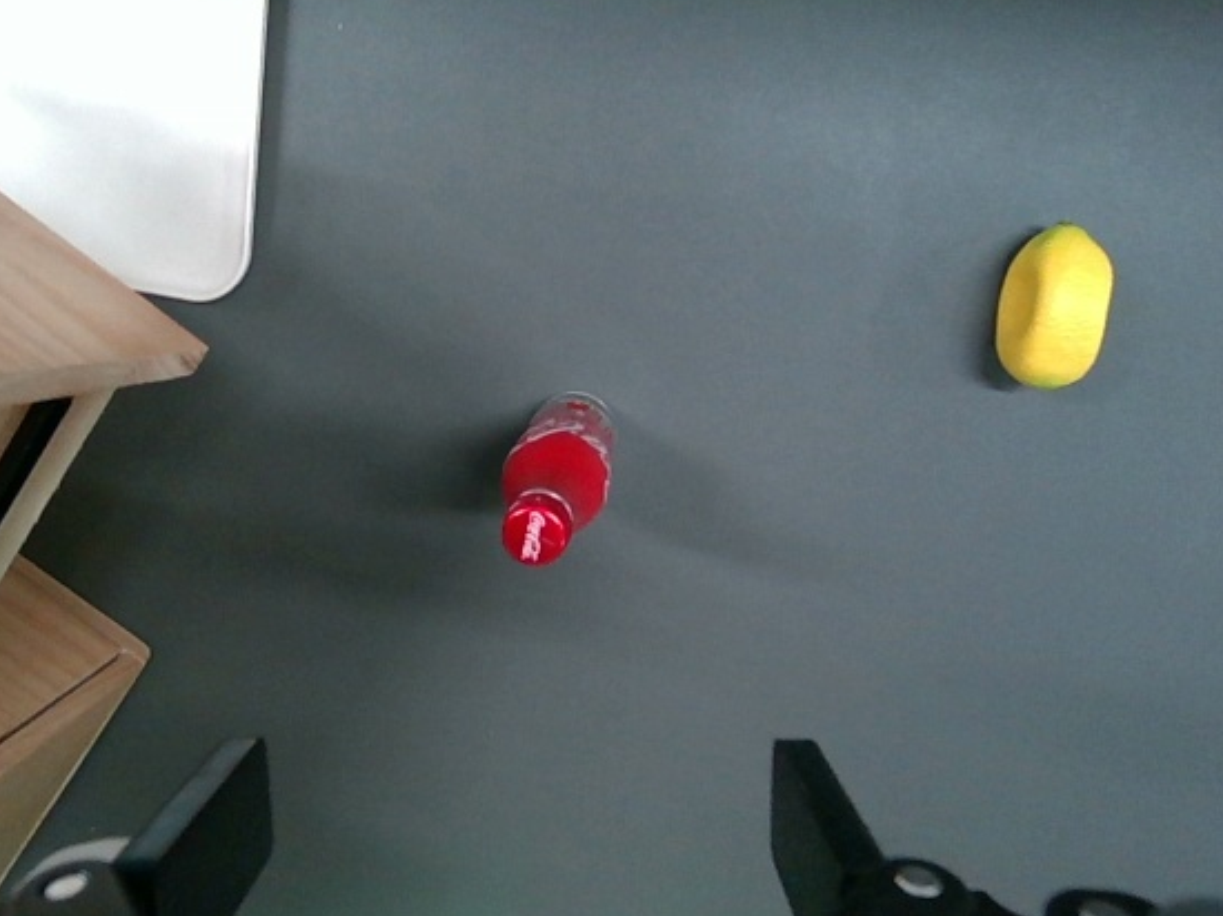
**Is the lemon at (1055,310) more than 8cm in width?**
no

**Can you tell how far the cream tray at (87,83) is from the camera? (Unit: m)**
0.502m

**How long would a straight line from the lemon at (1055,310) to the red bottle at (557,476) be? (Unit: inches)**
10.8in

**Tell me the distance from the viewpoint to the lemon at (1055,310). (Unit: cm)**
43.8cm

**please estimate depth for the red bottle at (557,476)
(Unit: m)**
0.384m

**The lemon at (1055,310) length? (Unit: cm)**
8.7cm

